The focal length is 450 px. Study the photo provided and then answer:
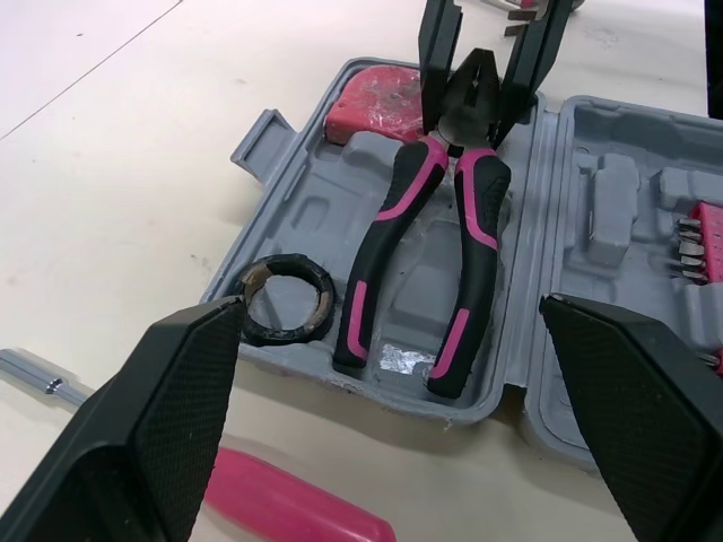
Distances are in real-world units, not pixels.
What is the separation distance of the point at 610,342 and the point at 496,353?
3.84 inches

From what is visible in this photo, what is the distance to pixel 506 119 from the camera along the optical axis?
19.3 centimetres

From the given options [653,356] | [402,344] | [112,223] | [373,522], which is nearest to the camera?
[653,356]

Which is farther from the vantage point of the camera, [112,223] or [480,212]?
[112,223]

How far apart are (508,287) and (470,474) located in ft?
0.249

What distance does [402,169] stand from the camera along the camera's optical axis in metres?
0.190

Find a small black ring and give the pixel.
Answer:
(285,298)

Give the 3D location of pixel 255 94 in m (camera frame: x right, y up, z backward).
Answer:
(-0.071, 0.126, -0.304)

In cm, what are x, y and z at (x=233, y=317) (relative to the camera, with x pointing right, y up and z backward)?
(-2.6, -0.9, -9.3)

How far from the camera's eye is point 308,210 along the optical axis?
0.748 feet

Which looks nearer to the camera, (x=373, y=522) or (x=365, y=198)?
(x=373, y=522)

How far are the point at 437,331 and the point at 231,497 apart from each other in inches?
3.96

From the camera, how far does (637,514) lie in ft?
0.225

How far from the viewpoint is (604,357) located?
76 mm

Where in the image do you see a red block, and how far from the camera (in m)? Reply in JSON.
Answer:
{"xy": [379, 95], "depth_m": 0.247}

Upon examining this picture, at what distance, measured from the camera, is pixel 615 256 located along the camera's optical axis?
0.200 metres

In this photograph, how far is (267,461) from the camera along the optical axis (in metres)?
0.173

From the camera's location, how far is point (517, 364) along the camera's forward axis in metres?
0.164

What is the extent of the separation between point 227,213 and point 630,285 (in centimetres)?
20.8
